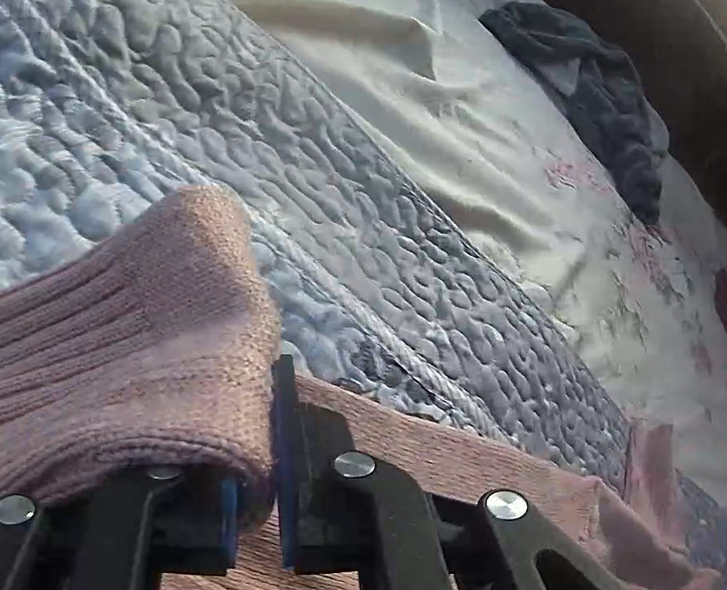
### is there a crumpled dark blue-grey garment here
Yep

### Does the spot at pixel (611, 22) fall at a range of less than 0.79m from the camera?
Nope

